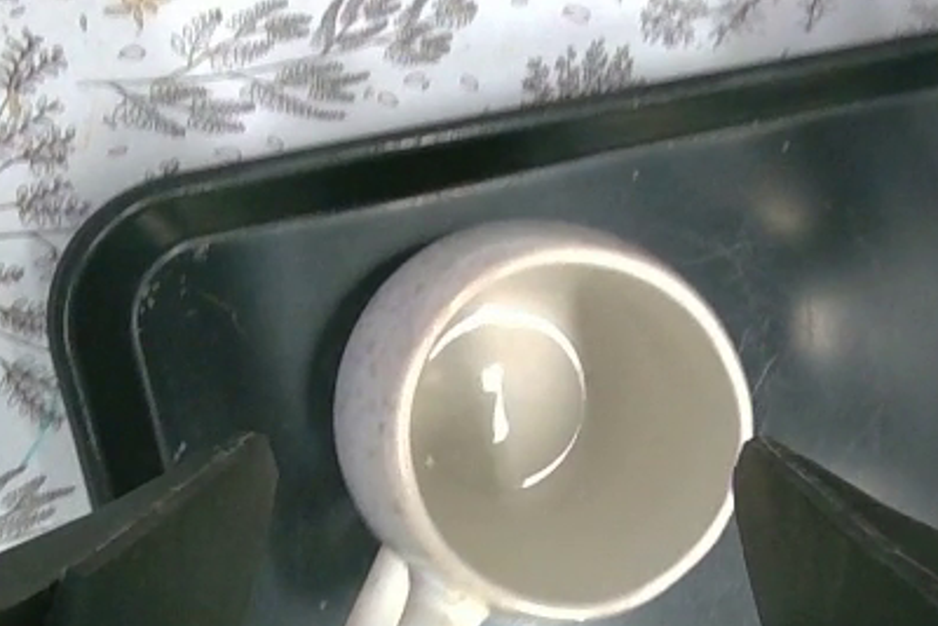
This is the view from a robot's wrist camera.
Question: Please report the left/right offset of the white cup from the gripper. Reply in plain English.
Answer: That's 1.0 cm to the right.

Question: Would the gripper still be short of the white cup after advancing 5 cm in the direction it points? True or false?
Answer: True

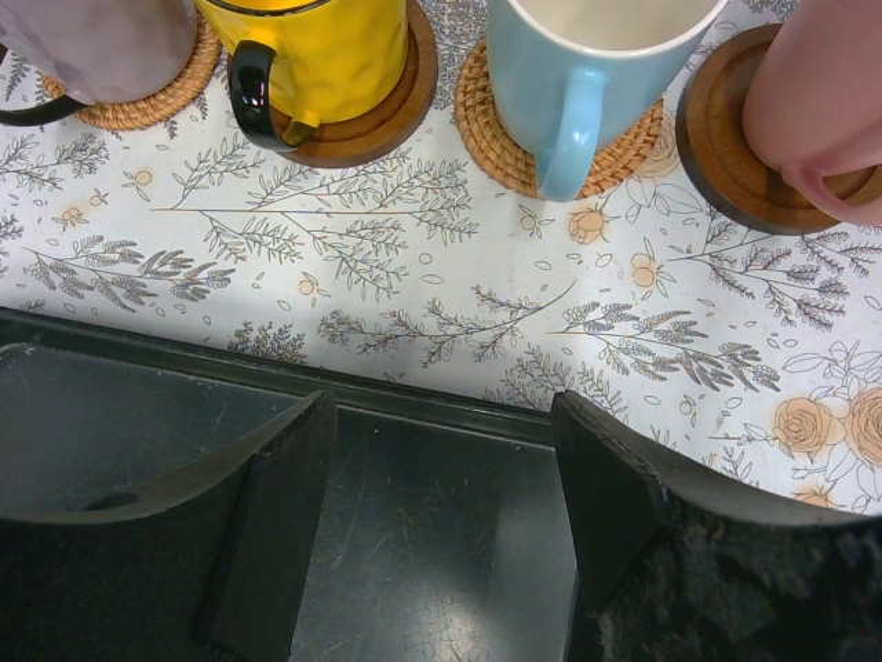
Question: Please report the left/right offset of the pink cup near column 813, row 109 from the gripper. Reply in plain English.
Answer: That's 14.8 cm to the right.

Question: Would the gripper still be short of the woven coaster near column 500, row 157 after advancing 20 cm in the direction it points? True or false?
Answer: False

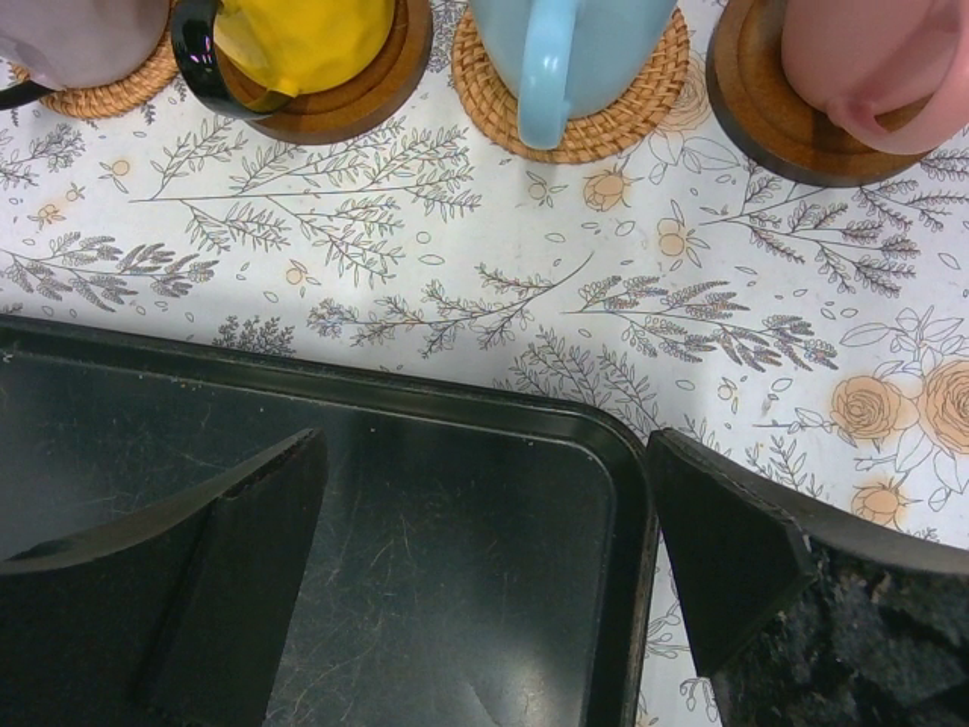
Question: Please report the left/right offset of the woven coaster near column 594, row 137 from the gripper. Reply in plain English.
Answer: That's 4.6 cm to the right.

Question: Would the gripper still be short of the yellow cup near column 297, row 46 after advancing 40 cm in the direction it points? True or false?
Answer: False

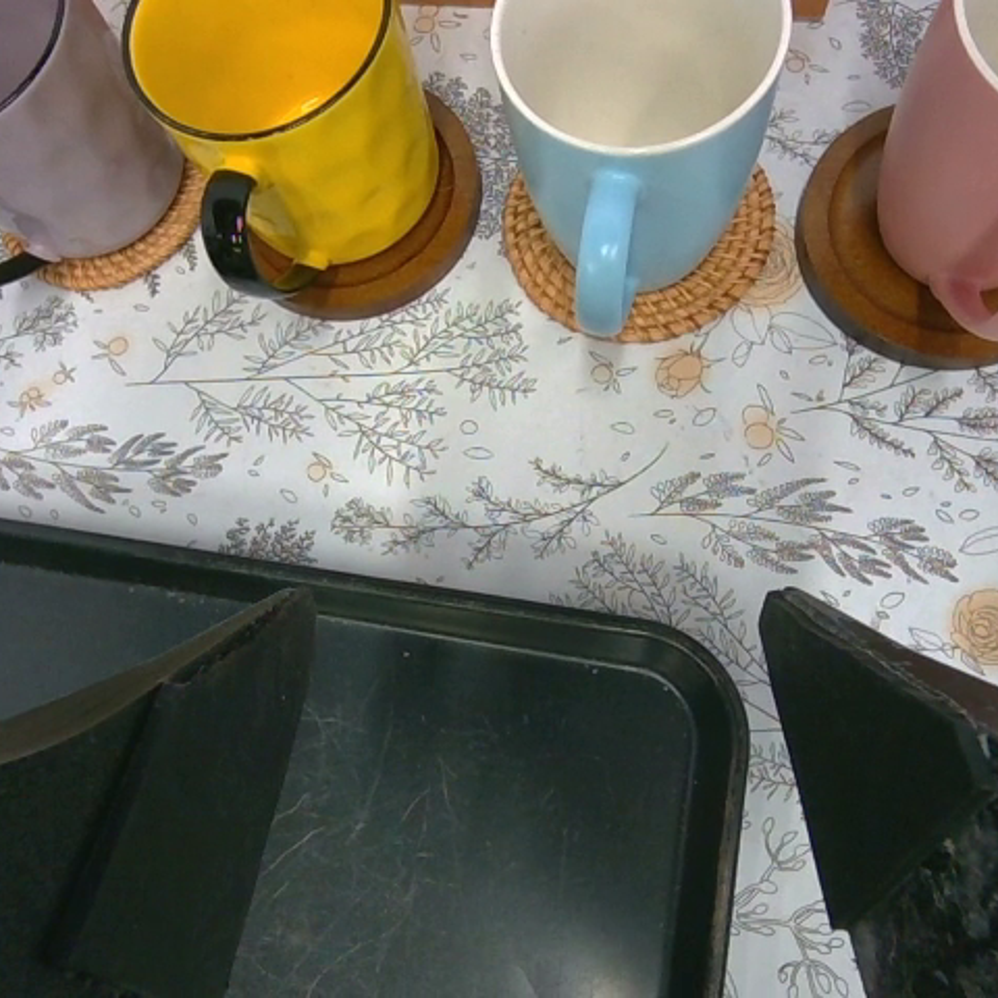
Question: Please report the left/right offset of the dark coaster near column 859, row 285 from the gripper. Reply in plain English.
Answer: That's 11.8 cm to the right.

Question: Would the gripper still be short of the light blue cup near column 639, row 102 after advancing 9 cm in the direction it points? True or false?
Answer: True

